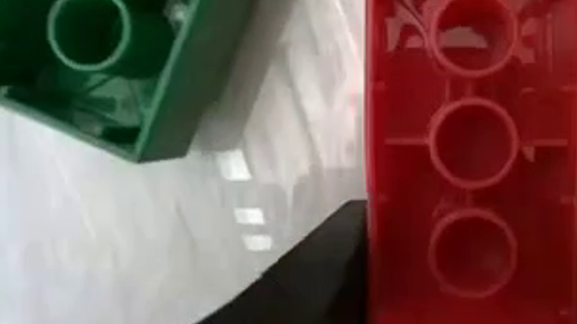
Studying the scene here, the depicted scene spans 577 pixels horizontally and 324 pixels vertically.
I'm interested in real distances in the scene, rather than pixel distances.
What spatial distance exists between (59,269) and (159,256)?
19mm

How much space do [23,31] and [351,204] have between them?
0.058 meters

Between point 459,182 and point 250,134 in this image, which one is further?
point 250,134

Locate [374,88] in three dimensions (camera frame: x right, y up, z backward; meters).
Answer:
(0.013, 0.011, -0.088)

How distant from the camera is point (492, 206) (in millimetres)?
86

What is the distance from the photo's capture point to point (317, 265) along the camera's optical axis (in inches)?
3.23

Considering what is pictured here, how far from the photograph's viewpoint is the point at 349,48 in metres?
0.110

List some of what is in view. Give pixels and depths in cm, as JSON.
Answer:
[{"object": "red block", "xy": [475, 134], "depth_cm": 8.6}]

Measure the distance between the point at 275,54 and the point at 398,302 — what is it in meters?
0.050

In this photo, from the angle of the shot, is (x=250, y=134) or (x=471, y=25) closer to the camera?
(x=471, y=25)

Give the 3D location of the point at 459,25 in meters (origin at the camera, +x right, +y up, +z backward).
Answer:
(0.025, 0.020, -0.088)

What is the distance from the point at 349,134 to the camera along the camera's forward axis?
0.363 feet

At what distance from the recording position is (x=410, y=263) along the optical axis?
0.294 feet

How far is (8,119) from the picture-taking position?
12.5cm

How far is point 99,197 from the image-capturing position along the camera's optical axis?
0.400 ft

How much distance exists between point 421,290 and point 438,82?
0.100 ft

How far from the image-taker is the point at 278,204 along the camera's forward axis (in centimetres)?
11.4

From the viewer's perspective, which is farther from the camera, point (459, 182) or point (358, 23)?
point (358, 23)
